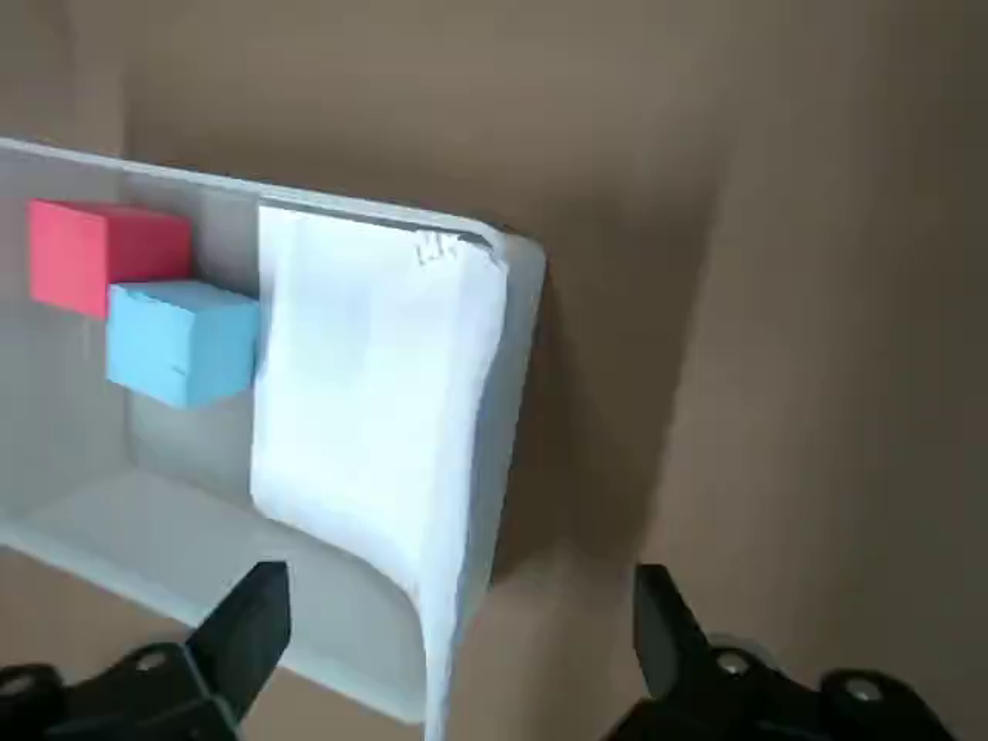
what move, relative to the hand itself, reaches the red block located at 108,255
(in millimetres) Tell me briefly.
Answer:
Roughly 219 mm left, 97 mm up and 197 mm forward.
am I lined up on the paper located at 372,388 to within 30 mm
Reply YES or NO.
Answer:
NO.
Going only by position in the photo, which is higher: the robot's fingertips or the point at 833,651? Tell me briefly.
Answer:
In the photo, the robot's fingertips appear higher than the point at 833,651.
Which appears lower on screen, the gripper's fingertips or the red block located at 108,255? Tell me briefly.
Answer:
In the camera image, the gripper's fingertips appear lower than the red block located at 108,255.
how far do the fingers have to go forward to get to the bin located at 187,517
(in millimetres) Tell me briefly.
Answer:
242 mm or so.
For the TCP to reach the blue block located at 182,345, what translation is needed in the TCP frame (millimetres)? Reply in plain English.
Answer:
172 mm left, 47 mm up and 185 mm forward in the hand's frame.
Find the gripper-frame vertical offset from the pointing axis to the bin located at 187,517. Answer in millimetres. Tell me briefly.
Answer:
Move the gripper 77 mm down.
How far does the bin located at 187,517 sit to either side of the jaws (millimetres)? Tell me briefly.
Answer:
From here, 209 mm left.
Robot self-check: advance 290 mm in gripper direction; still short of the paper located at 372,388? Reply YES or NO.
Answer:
NO.
